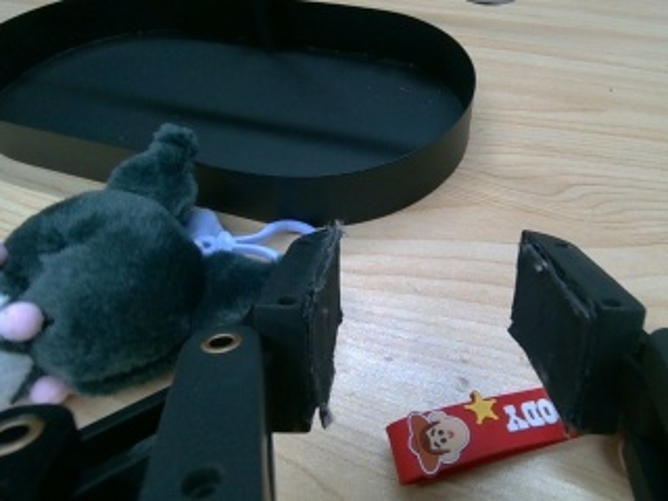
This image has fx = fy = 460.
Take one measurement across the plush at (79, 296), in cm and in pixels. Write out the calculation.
Actual size ≈ 6.1 cm
Edges: (30, 218), (133, 383)
Size in the image = sqrt((133 - 30)^2 + (383 - 218)^2) = 195 px
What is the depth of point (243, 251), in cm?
17.8
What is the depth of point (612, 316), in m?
0.071
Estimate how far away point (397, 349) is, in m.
0.163
